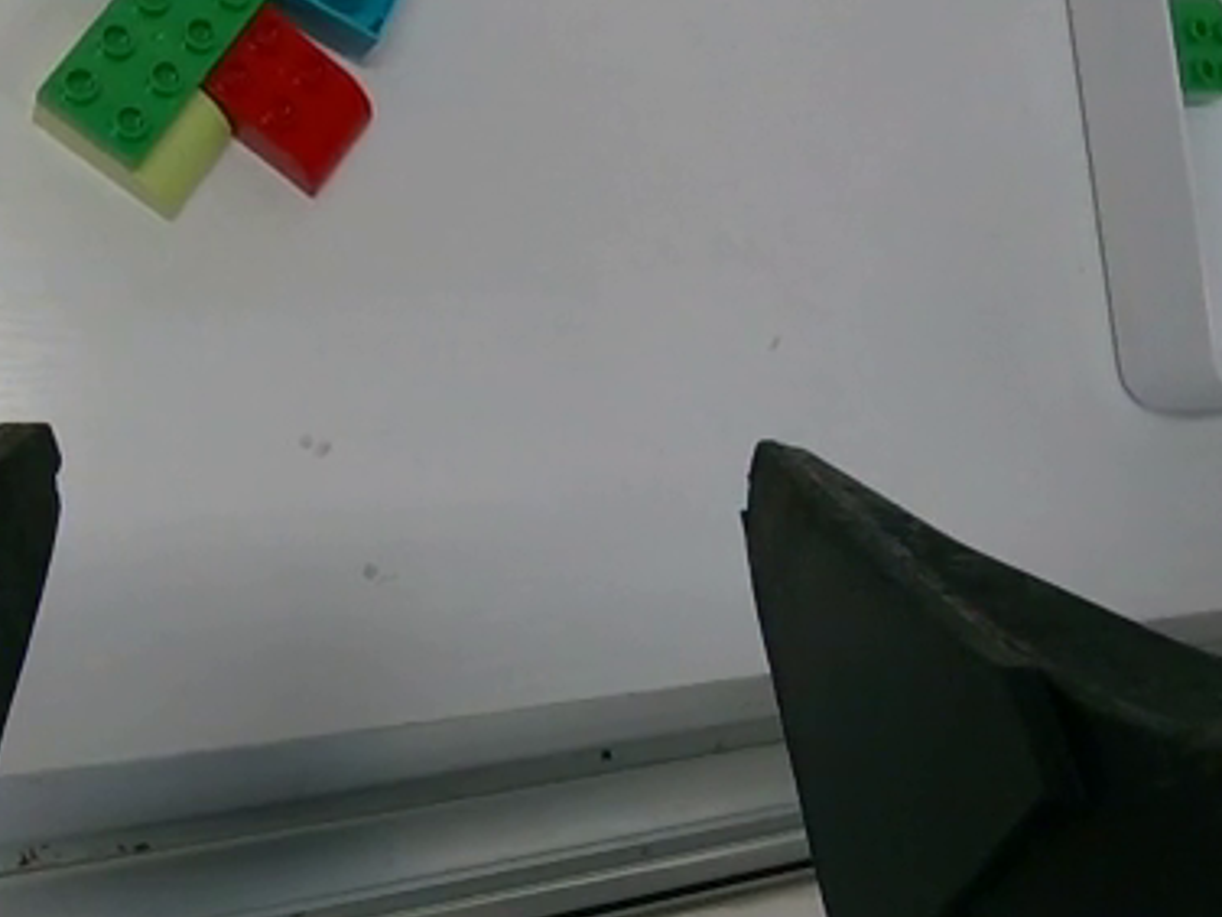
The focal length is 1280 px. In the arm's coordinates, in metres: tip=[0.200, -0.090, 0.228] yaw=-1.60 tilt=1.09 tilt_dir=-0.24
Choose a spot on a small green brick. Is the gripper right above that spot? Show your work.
Small green brick: pixel (190, 1)
Where the gripper would land: (132, 500)
Error right in the image ≈ 0.005 m
Error up in the image ≈ 0.133 m
Image right, in the arm's axes = (cos(yaw), sin(yaw)) = (cos(-1.60), sin(-1.60)) = (-0.029, -1.000)
Image up, in the arm's axes = (-sin(yaw), cos(yaw)) = (1.000, -0.029)
Move = error right * image right + error up * image up = 0.005 * (-0.029, -1.000) + 0.133 * (1.000, -0.029) = (0.133, -0.009) m
New position = tip + move = (0.200, -0.090) + (0.133, -0.009) = (0.333, -0.099) m
Length of the move = sqrt(0.133^2 + (-0.009)^2) = 0.133 m
Lined up (within 0.02 m)? 0.133 >= 0.02, so no
